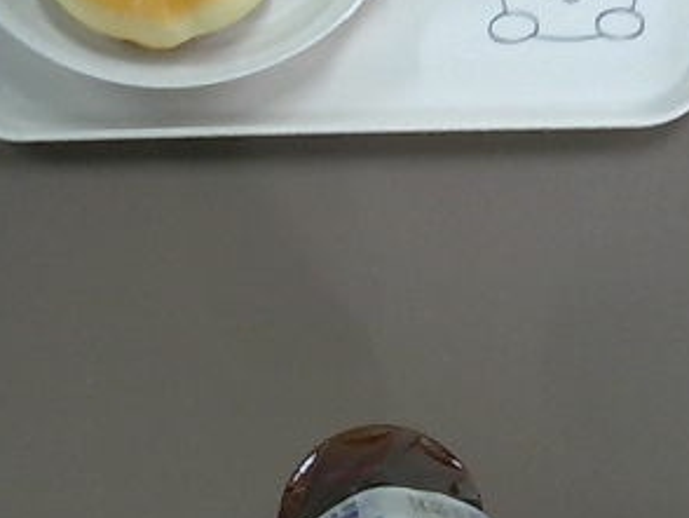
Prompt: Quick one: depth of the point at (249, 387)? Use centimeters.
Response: 43.0 cm

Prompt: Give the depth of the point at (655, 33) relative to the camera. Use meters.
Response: 0.420 m

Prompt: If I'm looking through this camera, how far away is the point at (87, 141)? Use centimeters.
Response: 43.7 cm

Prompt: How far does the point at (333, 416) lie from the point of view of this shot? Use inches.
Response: 16.8 in

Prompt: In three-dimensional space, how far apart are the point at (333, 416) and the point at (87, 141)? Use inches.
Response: 5.8 in

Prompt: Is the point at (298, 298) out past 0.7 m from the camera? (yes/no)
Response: no

